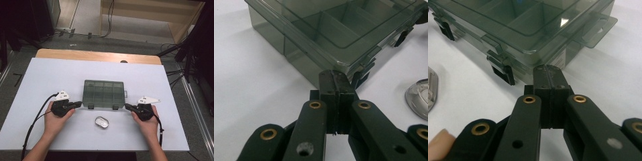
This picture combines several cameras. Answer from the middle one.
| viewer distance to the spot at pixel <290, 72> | 14.5 cm. |
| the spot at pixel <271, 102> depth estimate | 12.2 cm. |
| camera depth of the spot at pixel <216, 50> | 14.1 cm. |
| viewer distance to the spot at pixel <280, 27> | 12.5 cm. |
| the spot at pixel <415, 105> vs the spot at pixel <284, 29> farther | The spot at pixel <415, 105>. |
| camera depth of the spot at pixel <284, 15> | 12.8 cm. |
